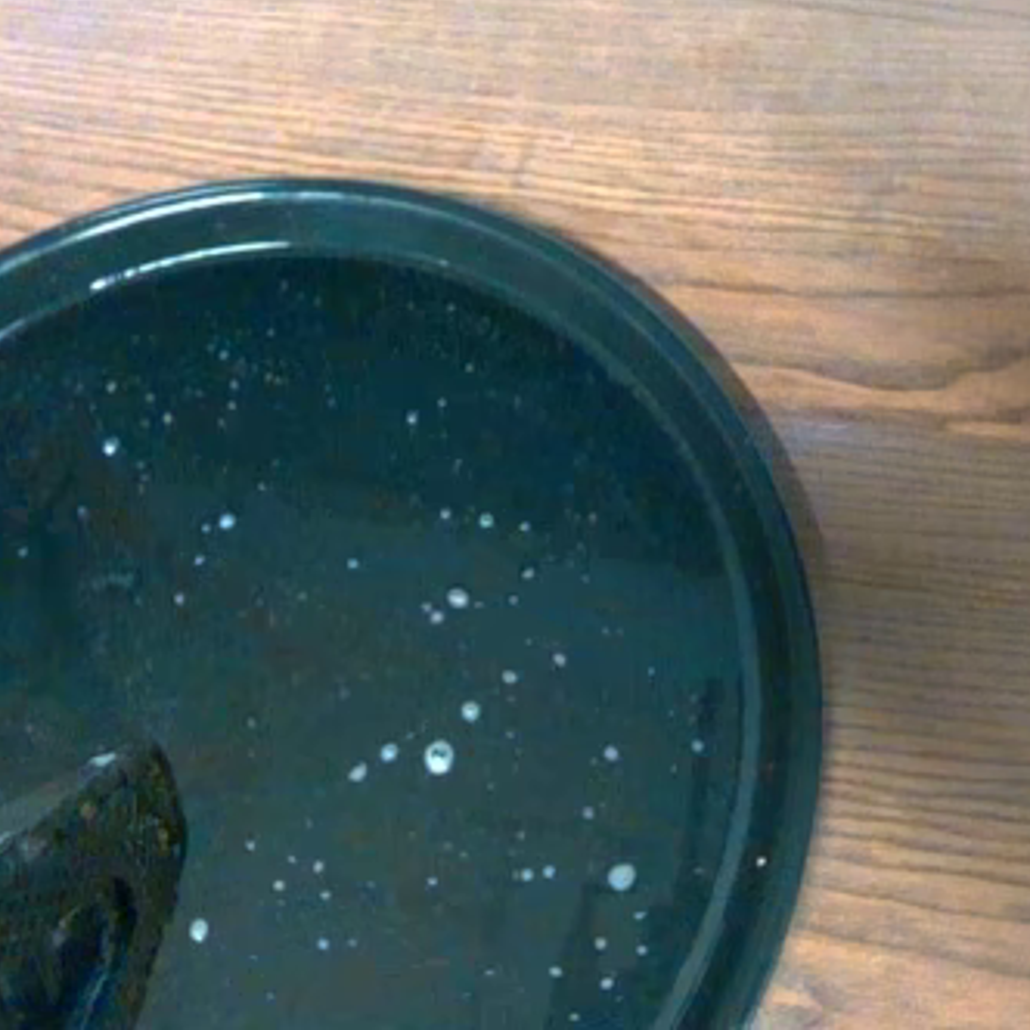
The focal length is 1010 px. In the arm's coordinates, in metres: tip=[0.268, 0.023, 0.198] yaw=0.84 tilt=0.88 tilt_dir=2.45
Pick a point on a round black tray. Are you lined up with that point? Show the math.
Round black tray: pixel (290, 404)
Going straight down, the gripper lands at: (694, 911)
Offset right in the image: about -0.137 m
Offset up in the image: about 0.156 m
Image right, in the arm's axes = (cos(yaw), sin(yaw)) = (cos(0.84), sin(0.84)) = (0.667, 0.745)
Image up, in the arm's axes = (-sin(yaw), cos(yaw)) = (-0.745, 0.667)
Move = offset right * image right + offset up * image up = -0.137 * (0.667, 0.745) + 0.156 * (-0.745, 0.667) = (-0.208, 0.002) m
New position = tip + move = (0.268, 0.023) + (-0.208, 0.002) = (0.060, 0.025) m
Length of the move = sqrt((-0.208)^2 + 0.002^2) = 0.208 m
Lined up (within 0.02 m)? 0.208 >= 0.02, so no
